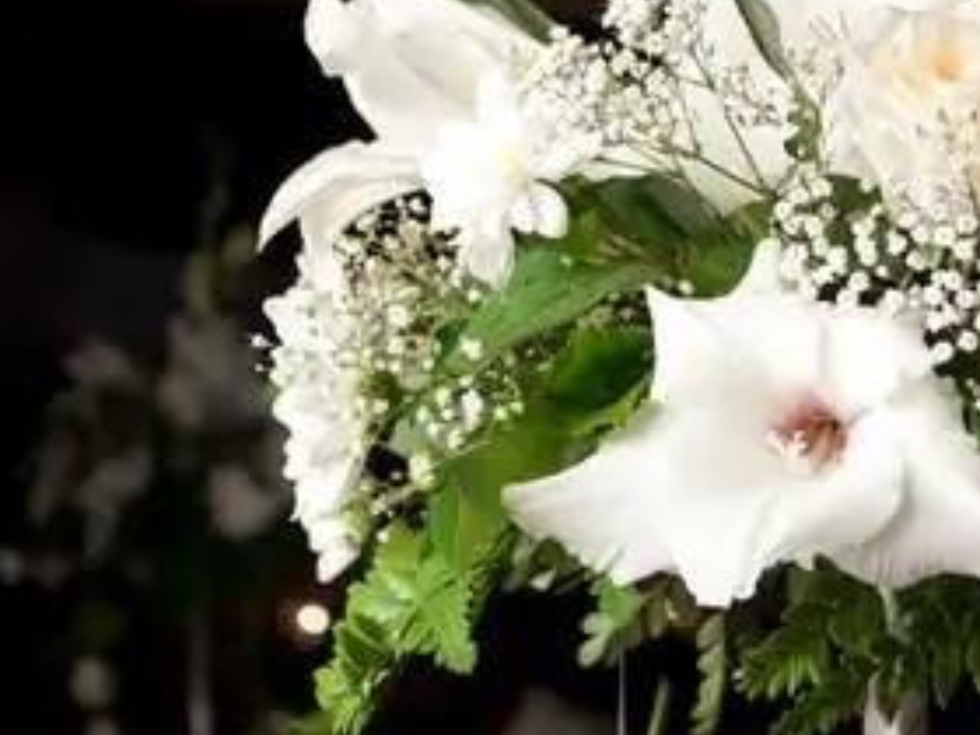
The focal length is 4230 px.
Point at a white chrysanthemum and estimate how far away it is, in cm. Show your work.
Position in the image: (320, 407)
Opposite edges: (309, 257), (330, 579)
Size in the image = sqrt((330 - 309)^2 + (579 - 257)^2) = 323 px
Real size ≈ 8.0 cm
Depth = focal length * real size / size in the image = 4230 * 8.0 / 323 = 104.8 cm
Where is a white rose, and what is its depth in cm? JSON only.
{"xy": [967, 106], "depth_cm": 96.2}
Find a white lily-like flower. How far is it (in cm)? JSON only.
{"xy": [785, 456], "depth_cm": 94.9}
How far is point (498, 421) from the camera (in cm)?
101.2
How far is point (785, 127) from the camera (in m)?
0.99
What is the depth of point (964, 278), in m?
0.96
